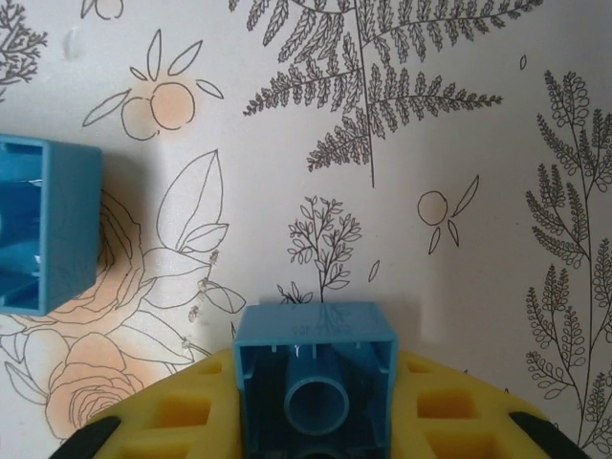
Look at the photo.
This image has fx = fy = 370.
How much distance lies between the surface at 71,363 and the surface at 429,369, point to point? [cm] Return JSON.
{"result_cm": 8.7}
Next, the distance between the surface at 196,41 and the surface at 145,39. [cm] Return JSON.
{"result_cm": 1.1}
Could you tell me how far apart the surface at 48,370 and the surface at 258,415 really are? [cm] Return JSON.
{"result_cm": 6.4}
